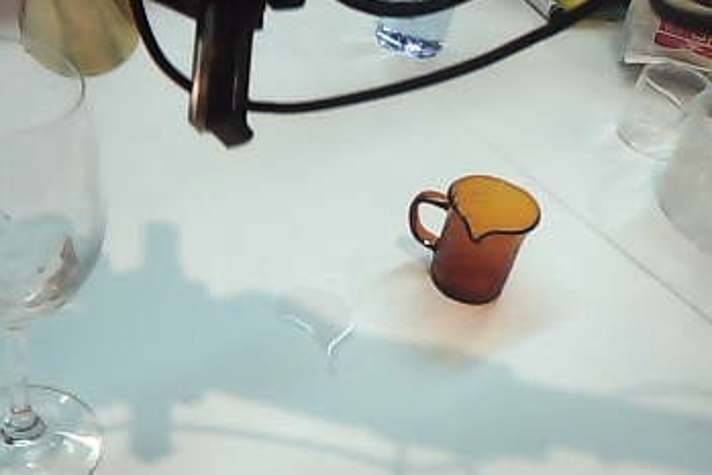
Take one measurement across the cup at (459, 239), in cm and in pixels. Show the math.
Actual size: about 7.7 cm
Edges: (435, 284), (493, 179)
Apparent size = sqrt((493 - 435)^2 + (284 - 179)^2) = 120 px
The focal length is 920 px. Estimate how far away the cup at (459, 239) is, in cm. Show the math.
Distance = focal length * actual size / apparent size = 920 * 7.7 / 120 = 59.0 cm
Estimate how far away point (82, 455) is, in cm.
45.8
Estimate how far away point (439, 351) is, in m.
0.56
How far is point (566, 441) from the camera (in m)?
0.53
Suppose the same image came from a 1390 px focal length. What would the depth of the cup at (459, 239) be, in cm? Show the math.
Distance = focal length * actual size / apparent size = 1390 * 7.7 / 120 = 89.2 cm
